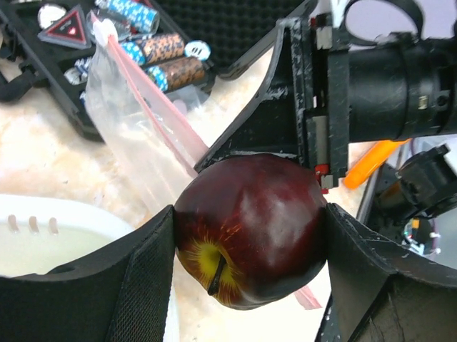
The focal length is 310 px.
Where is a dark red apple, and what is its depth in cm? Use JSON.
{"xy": [250, 228], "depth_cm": 11.6}
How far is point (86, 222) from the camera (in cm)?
21.3
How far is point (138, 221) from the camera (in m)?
0.376
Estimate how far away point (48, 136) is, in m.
0.387
